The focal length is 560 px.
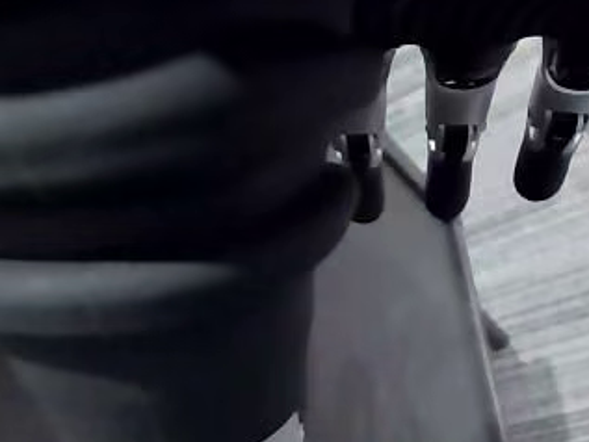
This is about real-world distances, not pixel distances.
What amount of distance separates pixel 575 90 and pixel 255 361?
0.093m

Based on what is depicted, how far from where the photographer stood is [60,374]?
5.7 cm

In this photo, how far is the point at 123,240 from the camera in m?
0.052

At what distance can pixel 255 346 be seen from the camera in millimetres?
58

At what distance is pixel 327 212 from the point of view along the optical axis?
6.0 centimetres

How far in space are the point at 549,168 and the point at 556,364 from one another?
0.543 m

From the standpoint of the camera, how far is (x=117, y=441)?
0.058 m

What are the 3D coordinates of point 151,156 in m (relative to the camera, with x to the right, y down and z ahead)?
(-0.011, -0.005, 0.049)

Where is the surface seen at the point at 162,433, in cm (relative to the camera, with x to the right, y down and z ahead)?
(-1.4, 2.2, 5.8)

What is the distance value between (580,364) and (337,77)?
648 millimetres

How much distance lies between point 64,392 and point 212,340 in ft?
0.054

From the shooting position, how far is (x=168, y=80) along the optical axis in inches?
1.86

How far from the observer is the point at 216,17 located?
0.047 meters

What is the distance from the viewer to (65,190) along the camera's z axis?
0.162 feet

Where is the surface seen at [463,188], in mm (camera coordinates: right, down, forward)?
(53, -10, 176)

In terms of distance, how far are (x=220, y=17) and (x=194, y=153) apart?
0.010 meters

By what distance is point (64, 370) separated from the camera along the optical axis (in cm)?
5.6

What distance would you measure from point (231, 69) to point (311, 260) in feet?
0.068
